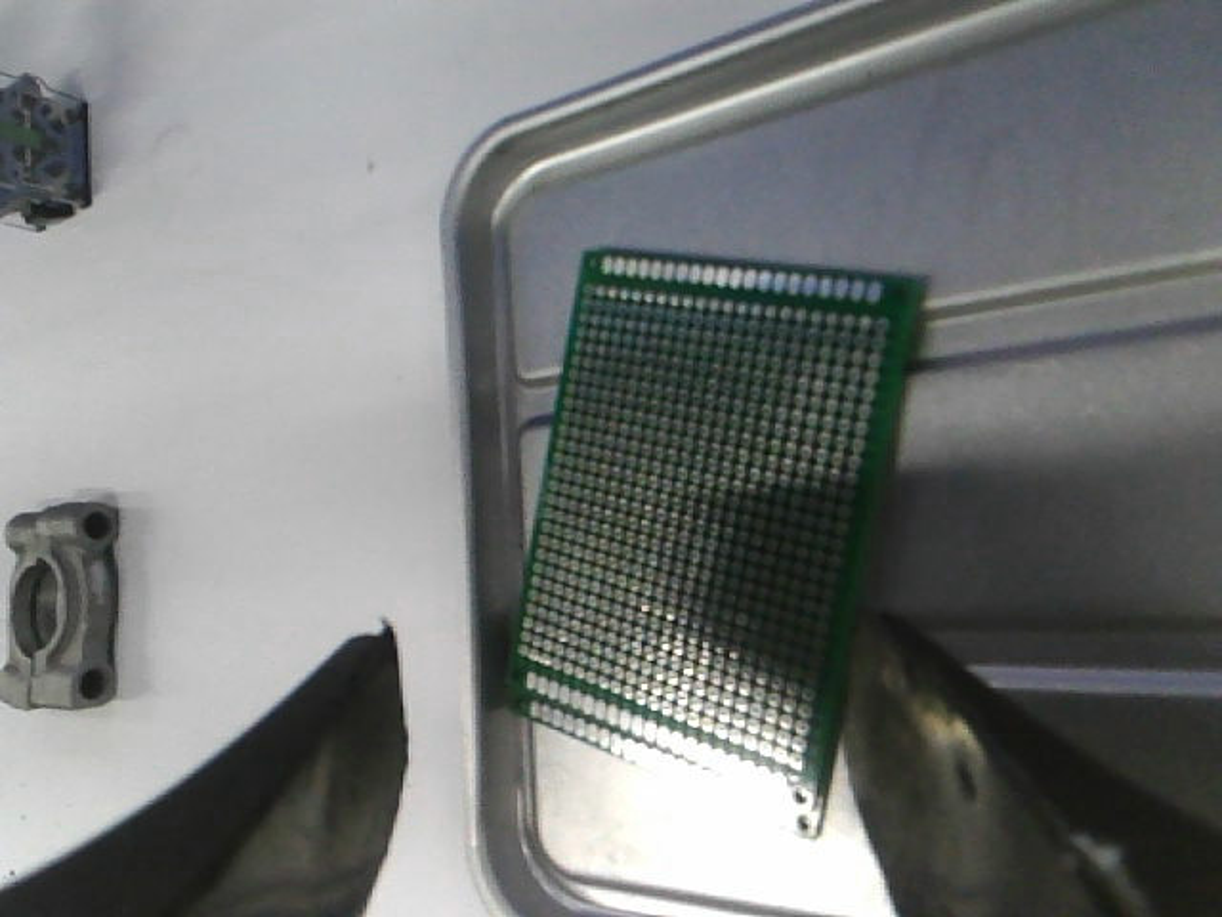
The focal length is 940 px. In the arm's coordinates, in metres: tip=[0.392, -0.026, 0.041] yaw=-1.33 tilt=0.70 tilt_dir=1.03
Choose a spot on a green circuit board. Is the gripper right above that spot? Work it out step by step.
Green circuit board: at (728, 405)
Going straight down, the gripper lands at: (752, 659)
Offset right in the picture: about -0.003 m
Offset up in the picture: about 0.040 m
Picture right, in the arm's axes = (cos(yaw), sin(yaw)) = (cos(-1.33), sin(-1.33)) = (0.238, -0.971)
Picture up, in the arm's axes = (-sin(yaw), cos(yaw)) = (0.971, 0.238)
Move = offset right * picture right + offset up * picture up = -0.003 * (0.238, -0.971) + 0.040 * (0.971, 0.238) = (0.038, 0.012) m
New position = tip + move = (0.392, -0.026) + (0.038, 0.012) = (0.430, -0.014) m
Length of the move = sqrt(0.038^2 + 0.012^2) = 0.040 m
Lined up (within 0.02 m)? 0.040 >= 0.02, so no
